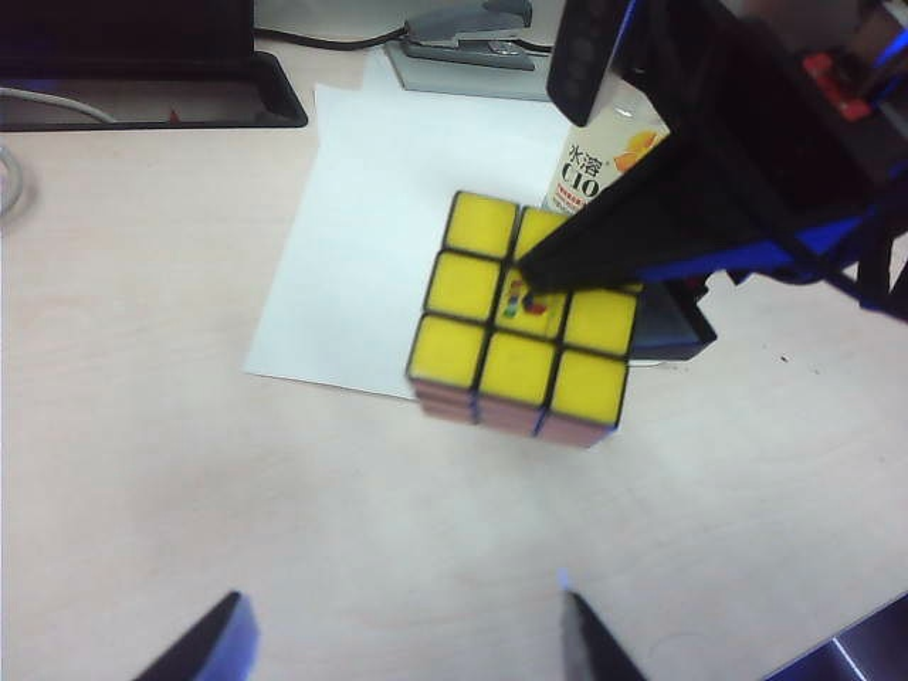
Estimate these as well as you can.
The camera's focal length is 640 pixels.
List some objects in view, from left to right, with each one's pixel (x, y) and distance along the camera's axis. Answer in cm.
1. white cable: [12, 185]; 37.5 cm
2. white cable: [27, 95]; 43.4 cm
3. black tray: [46, 41]; 47.6 cm
4. white paper sheet: [342, 308]; 38.1 cm
5. gray stapler: [477, 34]; 62.2 cm
6. beverage bottle: [593, 155]; 41.5 cm

